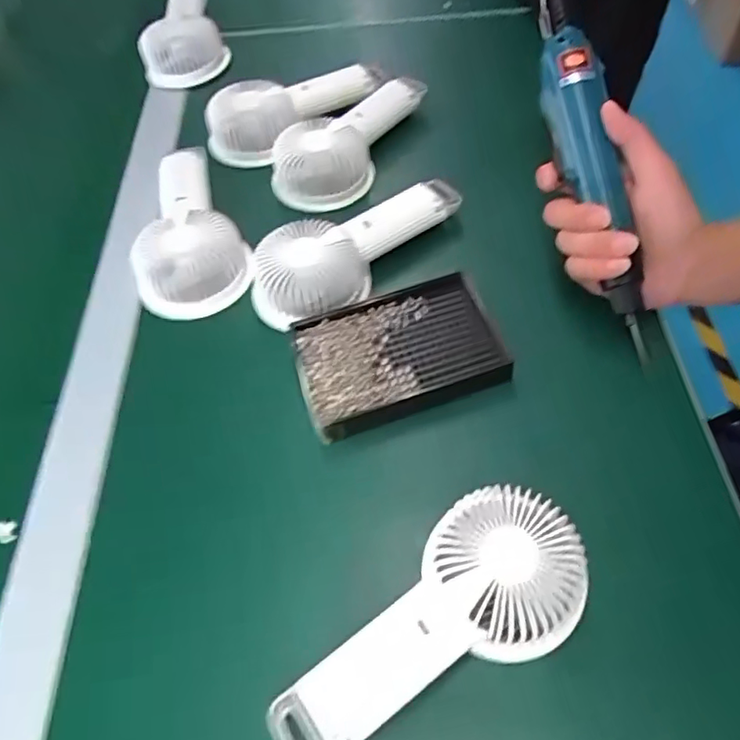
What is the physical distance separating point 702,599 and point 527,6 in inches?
24.65

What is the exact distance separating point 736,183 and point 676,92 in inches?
21.15

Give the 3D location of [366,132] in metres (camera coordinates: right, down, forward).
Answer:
(-0.003, -0.216, 0.526)

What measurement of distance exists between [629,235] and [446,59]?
361mm

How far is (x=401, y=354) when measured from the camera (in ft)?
1.338

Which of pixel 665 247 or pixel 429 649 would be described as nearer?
pixel 429 649

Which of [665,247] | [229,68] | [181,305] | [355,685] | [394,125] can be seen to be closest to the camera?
[355,685]

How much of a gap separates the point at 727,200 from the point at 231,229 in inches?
91.98

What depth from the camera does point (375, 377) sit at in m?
0.398

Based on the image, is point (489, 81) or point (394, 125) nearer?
point (394, 125)

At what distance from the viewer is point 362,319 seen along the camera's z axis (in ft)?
1.391

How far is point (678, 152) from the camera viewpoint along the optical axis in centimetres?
205.8

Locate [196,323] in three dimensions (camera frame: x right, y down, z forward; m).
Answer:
(-0.134, -0.036, 0.459)

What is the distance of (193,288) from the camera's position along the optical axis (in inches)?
17.81

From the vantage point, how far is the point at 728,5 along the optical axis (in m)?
1.589

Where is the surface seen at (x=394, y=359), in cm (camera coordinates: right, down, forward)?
(1.7, -0.8, 40.6)

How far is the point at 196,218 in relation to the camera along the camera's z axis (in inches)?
17.99

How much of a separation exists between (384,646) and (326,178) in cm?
38.0

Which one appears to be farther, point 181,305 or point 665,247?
point 181,305

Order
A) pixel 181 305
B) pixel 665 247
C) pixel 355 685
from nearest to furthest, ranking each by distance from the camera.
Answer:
pixel 355 685 → pixel 665 247 → pixel 181 305

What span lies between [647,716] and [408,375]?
0.867 ft

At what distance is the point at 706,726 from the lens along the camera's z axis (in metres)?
0.347

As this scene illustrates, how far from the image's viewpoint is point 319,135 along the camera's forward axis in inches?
19.80
